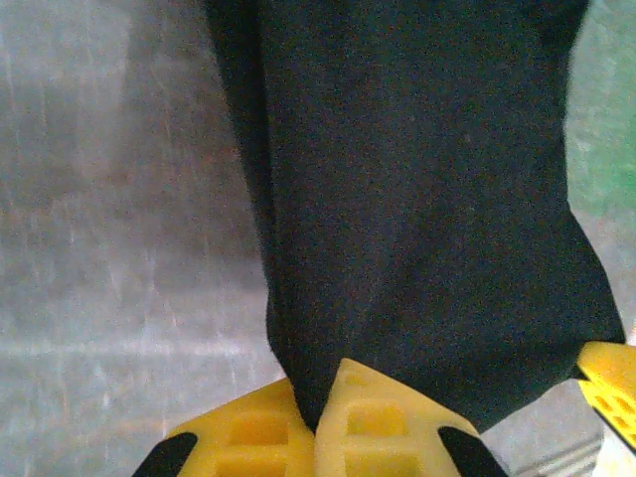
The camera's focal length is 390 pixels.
Tell which is farther away: the surface at (472, 439) or the surface at (616, 255). Tell me briefly.
The surface at (616, 255) lies farther out.
Which is nearer to the camera, would you say: the surface at (47, 220) or the surface at (330, 413)? Tell me briefly.
The surface at (330, 413), I think.
How much depth separates the surface at (114, 65) from the surface at (563, 422), in millimetres? Tell me briefly.
About 355 mm.
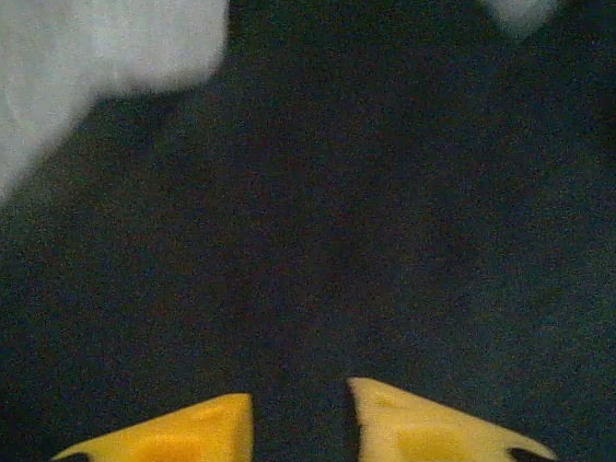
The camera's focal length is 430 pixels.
Tell which is farther away: the surface at (167, 134) or the surface at (577, 327). Tell me briefly.
The surface at (577, 327) lies farther out.
Which is nearer to the camera, would you say: the surface at (322, 434) or the surface at (224, 171)? Tell me briefly.
The surface at (224, 171), I think.
